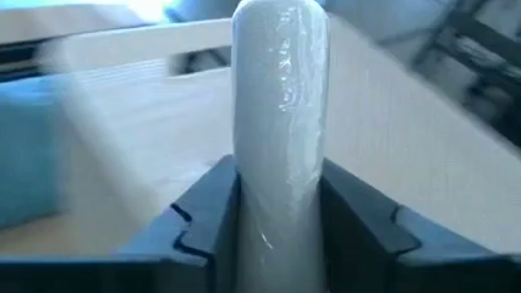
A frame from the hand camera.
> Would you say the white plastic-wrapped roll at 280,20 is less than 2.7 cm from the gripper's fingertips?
nope
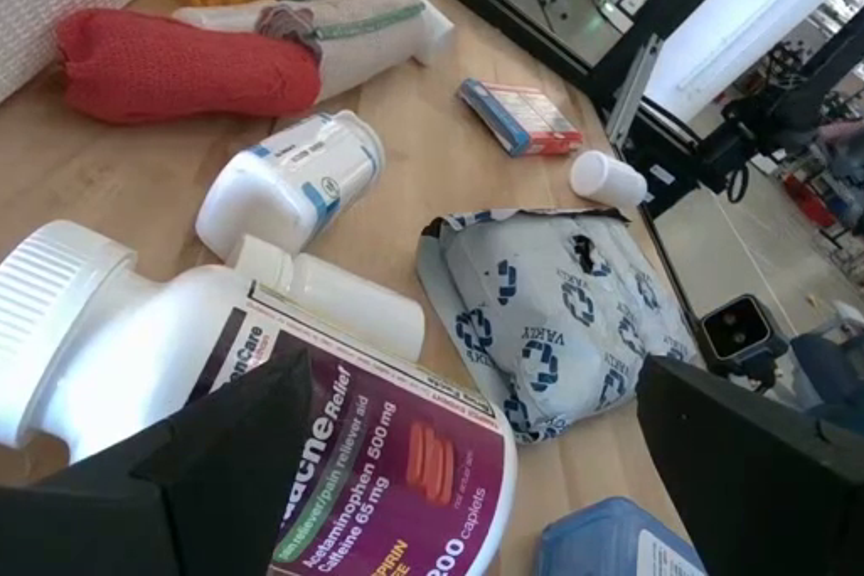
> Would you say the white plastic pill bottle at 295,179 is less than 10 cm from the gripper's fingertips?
nope
